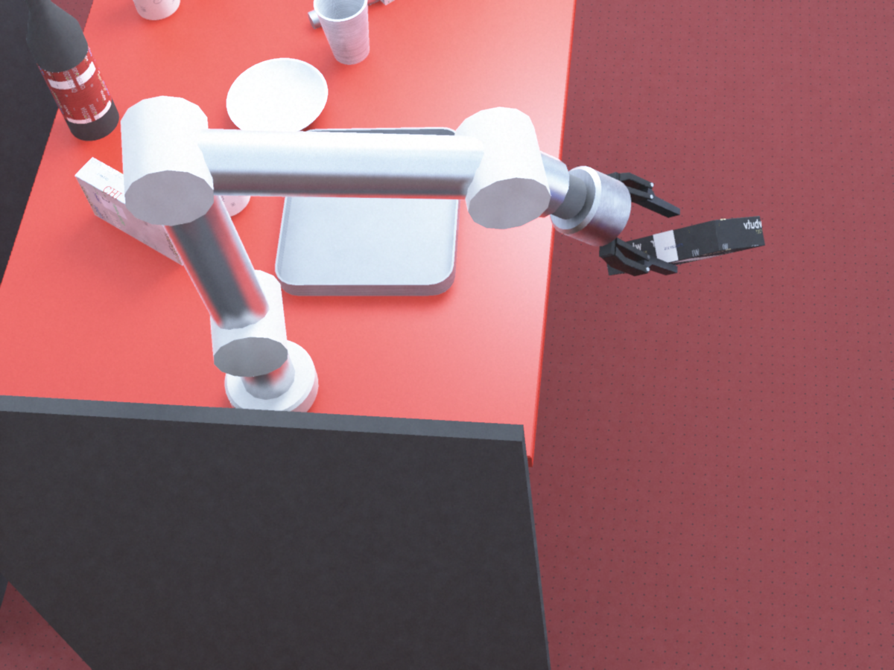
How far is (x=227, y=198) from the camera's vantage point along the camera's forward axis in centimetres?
199.1

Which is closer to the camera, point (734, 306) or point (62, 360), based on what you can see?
point (62, 360)

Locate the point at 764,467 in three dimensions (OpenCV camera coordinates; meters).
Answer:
(0.603, 0.252, 2.744)

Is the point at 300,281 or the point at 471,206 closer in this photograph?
the point at 471,206

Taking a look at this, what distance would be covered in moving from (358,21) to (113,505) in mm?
774

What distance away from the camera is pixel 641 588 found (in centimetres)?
264.3

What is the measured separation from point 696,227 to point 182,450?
64.4 cm

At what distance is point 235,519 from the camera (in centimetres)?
180.5

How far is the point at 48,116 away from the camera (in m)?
2.855

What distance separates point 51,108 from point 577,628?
143.7cm

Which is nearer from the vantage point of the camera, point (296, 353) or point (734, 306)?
point (296, 353)

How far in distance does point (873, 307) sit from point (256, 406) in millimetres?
1544

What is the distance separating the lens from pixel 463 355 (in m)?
1.875

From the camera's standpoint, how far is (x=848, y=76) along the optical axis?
3.219 meters

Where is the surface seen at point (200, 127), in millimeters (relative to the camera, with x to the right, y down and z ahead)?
(-250, -210, 1463)

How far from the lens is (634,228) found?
306.0 cm

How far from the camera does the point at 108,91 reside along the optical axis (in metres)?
2.101
